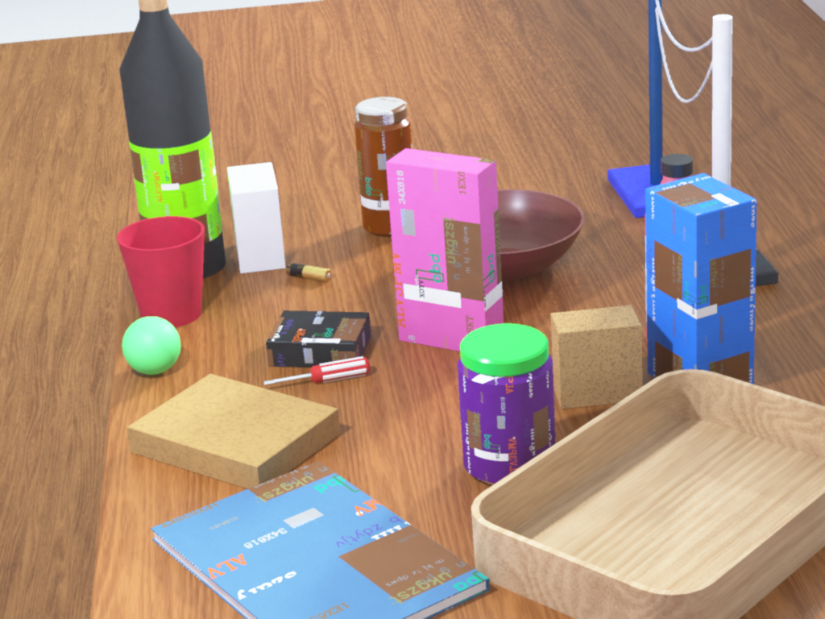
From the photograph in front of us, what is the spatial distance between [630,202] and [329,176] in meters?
0.392

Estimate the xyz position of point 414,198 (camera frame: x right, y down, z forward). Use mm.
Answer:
(2, -106, 1788)

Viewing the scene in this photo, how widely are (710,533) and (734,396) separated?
176 millimetres

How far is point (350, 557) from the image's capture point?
4.898 feet

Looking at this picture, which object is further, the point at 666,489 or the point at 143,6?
the point at 143,6

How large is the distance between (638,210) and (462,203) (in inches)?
15.84

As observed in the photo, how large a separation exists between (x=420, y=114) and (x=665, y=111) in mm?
323

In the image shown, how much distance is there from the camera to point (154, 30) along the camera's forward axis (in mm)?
1936

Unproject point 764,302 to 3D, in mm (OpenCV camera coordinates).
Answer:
(357, -7, 1893)

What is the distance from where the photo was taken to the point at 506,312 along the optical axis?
1.912 m

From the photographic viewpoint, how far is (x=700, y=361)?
1.687 metres

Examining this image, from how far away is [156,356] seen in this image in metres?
1.804

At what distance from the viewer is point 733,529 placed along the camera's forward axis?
1.509 meters

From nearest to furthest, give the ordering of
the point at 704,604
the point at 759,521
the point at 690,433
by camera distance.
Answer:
the point at 704,604
the point at 759,521
the point at 690,433

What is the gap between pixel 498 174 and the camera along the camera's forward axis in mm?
2264

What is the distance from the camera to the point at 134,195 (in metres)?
2.278

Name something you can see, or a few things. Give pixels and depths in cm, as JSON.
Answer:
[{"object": "bottle", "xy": [171, 128], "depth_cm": 195.8}, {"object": "box", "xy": [700, 277], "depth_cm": 165.2}]
